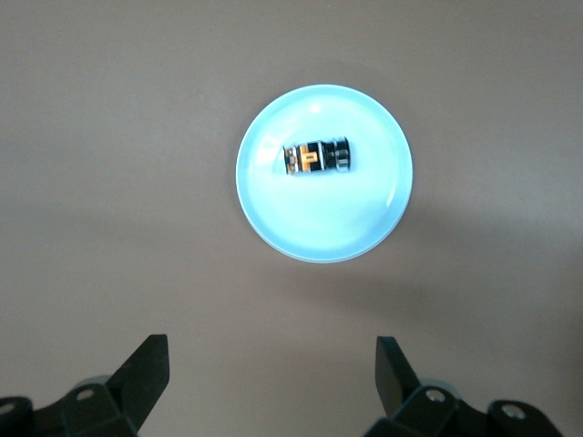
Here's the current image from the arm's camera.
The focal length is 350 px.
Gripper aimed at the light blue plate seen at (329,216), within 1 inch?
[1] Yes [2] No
2
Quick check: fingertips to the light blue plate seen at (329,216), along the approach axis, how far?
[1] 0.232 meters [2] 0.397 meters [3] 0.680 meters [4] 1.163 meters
1
